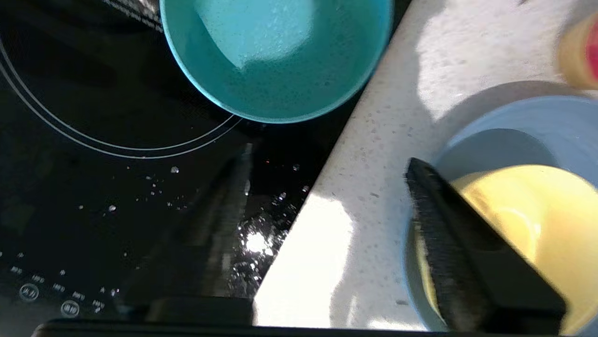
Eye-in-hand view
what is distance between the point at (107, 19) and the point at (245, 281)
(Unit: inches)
7.9 inches
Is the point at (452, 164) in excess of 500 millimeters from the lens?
No
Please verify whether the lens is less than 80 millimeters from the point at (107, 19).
No
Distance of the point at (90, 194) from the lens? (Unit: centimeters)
20.7 centimeters
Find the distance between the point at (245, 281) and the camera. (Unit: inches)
8.9 inches
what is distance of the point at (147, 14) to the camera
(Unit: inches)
7.6 inches
